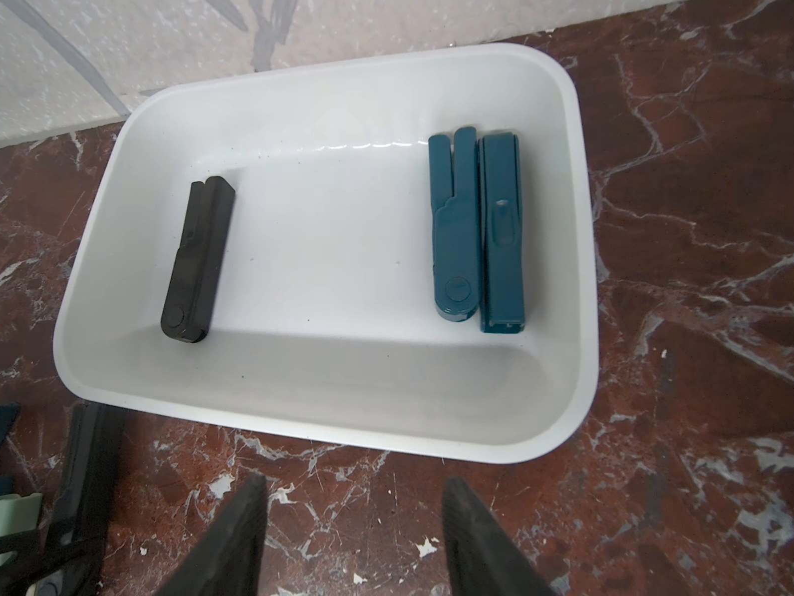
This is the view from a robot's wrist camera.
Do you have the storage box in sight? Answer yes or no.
yes
